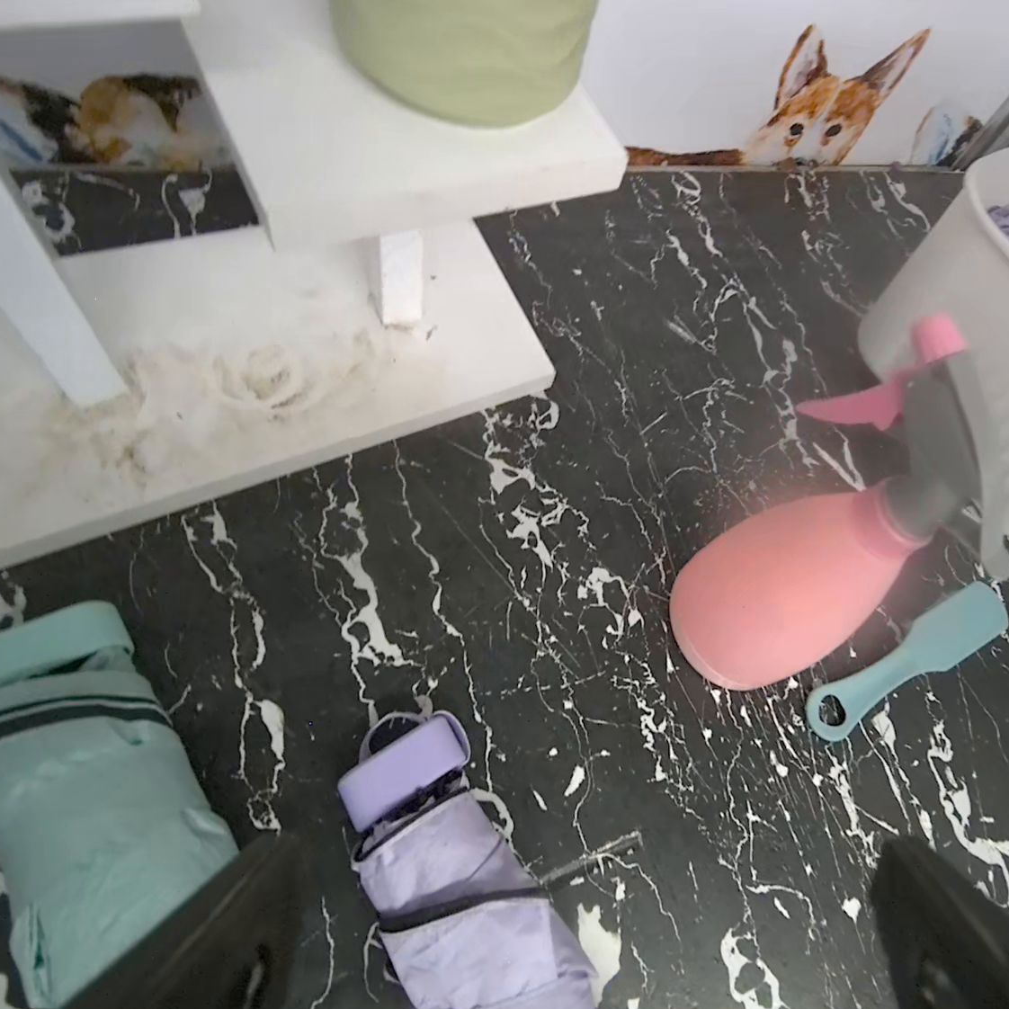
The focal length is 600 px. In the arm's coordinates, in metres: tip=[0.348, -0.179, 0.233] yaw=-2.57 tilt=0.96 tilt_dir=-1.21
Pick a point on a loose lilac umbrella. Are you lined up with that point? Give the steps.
Loose lilac umbrella: pixel (477, 933)
Spot straight below the gripper: (471, 854)
Offset right in the picture ≈ 0.004 m
Offset up in the picture ≈ -0.025 m
Picture right, in the arm's axes = (cos(yaw), sin(yaw)) = (cos(-2.57), sin(-2.57)) = (-0.841, -0.541)
Picture up, in the arm's axes = (-sin(yaw), cos(yaw)) = (0.541, -0.841)
Move = offset right × picture right + offset up × picture up = 0.004 × (-0.841, -0.541) + (-0.025) × (0.541, -0.841) = (-0.017, 0.019) m
Target = tip + move = (0.348, -0.179) + (-0.017, 0.019) = (0.331, -0.160) m
Length of the move = √((-0.017)² + 0.019²) = 0.025 m
Lined up (within 0.02 m)? 0.025 ≥ 0.02, so no
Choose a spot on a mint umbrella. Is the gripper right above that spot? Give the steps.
Mint umbrella: pixel (64, 774)
Spot straight below the gripper: (471, 854)
Offset right in the picture ≈ -0.147 m
Offset up in the picture ≈ 0.024 m
Picture right, in the arm's axes = (cos(yaw), sin(yaw)) = (cos(-2.57), sin(-2.57)) = (-0.841, -0.541)
Picture up, in the arm's axes = (-sin(yaw), cos(yaw)) = (0.541, -0.841)
Move = offset right × picture right + offset up × picture up = -0.147 × (-0.841, -0.541) + 0.024 × (0.541, -0.841) = (0.137, 0.059) m
Target = tip + move = (0.348, -0.179) + (0.137, 0.059) = (0.485, -0.120) m
Length of the move = √(0.137² + 0.059²) = 0.149 m
Lined up (within 0.02 m)? 0.149 ≥ 0.02, so no
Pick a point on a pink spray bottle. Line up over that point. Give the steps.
Pink spray bottle: pixel (784, 579)
Spot straight below the gripper: (471, 854)
Offset right in the picture ≈ 0.126 m
Offset up in the picture ≈ 0.104 m
Picture right, in the arm's axes = (cos(yaw), sin(yaw)) = (cos(-2.57), sin(-2.57)) = (-0.841, -0.541)
Picture up, in the arm's axes = (-sin(yaw), cos(yaw)) = (0.541, -0.841)
Move = offset right × picture right + offset up × picture up = 0.126 × (-0.841, -0.541) + 0.104 × (0.541, -0.841) = (-0.050, -0.156) m
Target = tip + move = (0.348, -0.179) + (-0.050, -0.156) = (0.298, -0.335) m
Length of the move = √((-0.050)² + (-0.156)²) = 0.164 m
Lined up before moving (within 0.02 m)? 0.164 ≥ 0.02, so no
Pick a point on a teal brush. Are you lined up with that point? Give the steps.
Teal brush: pixel (915, 655)
Spot straight below the gripper: (471, 854)
Offset right in the picture ≈ 0.272 m
Offset up in the picture ≈ 0.103 m
Picture right, in the arm's axes = (cos(yaw), sin(yaw)) = (cos(-2.57), sin(-2.57)) = (-0.841, -0.541)
Picture up, in the arm's axes = (-sin(yaw), cos(yaw)) = (0.541, -0.841)
Move = offset right × picture right + offset up × picture up = 0.272 × (-0.841, -0.541) + 0.103 × (0.541, -0.841) = (-0.173, -0.234) m
Target = tip + move = (0.348, -0.179) + (-0.173, -0.234) = (0.175, -0.413) m
Length of the move = √((-0.173)² + (-0.234)²) = 0.291 m
Lined up (within 0.02 m)? 0.291 ≥ 0.02, so no
